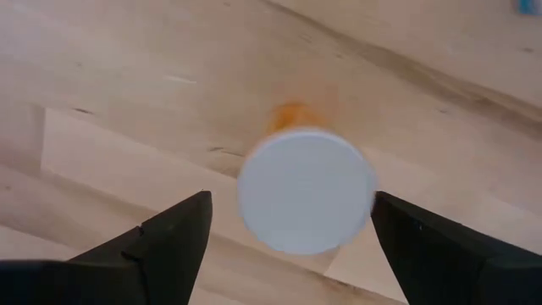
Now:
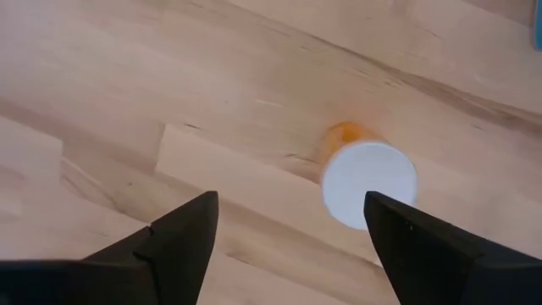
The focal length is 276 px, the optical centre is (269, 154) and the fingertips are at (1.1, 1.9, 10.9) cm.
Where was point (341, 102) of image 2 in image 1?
[279, 80]
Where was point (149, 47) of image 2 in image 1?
out of view
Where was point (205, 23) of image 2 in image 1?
out of view
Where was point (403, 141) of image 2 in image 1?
[357, 131]
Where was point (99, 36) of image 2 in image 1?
out of view
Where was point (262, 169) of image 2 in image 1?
[180, 166]
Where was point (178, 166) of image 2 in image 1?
[69, 164]
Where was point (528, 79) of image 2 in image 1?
[506, 53]
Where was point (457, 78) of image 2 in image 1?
[424, 50]
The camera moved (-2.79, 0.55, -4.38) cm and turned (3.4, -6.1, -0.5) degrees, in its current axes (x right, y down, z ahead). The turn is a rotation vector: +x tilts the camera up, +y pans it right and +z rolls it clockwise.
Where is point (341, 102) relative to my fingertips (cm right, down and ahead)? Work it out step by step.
In image 1: (279, 80)
Lens distortion: small
Without the rotation = (279, 80) rotated by (-3.4, 6.1, 0.5) degrees = (309, 97)
Disparity in x = 309 - 341 = -32 px
Pixels from centre = 309 - 269 = 40 px
Depth = (focal length * move right - pixels from centre * move ahead) / disparity = (276 * (-2.79) - 40 * (-4.38)) / (-32) = (-770.04 - (-175.2)) / (-32) = -594.84 / (-32) = 18.6 cm
Right of the camera = (x - centre x) * depth / focal length = (341 - 269) * 18.6 / 276 = 4.9 cm
Down from the camera = (y - centre y) * depth / focal length = (102 - 154) * 18.6 / 276 = -3.5 cm
Offset = (right, down, depth) - fingertips = (4.9, -3.5, 18.6) - (1.1, 1.9, 10.9) = (3.8, -5.4, 7.7) cm
Between the fingers? no
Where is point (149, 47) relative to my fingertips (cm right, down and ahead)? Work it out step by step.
In image 1: out of view, so can't triangulate
Depth ≈ 19.0 cm
Right of the camera = (x - centre x) * depth / focal length = (149 - 269) * 19.0 / 276 = -8.3 cm
Down from the camera = (y - centre y) * depth / focal length = (47 - 154) * 19.0 / 276 = -7.4 cm
Offset = (right, down, depth) - fingertips = (-8.3, -7.4, 19.0) - (1.1, 1.9, 10.9) = (-9.4, -9.3, 8.1) cm
Between the fingers? no
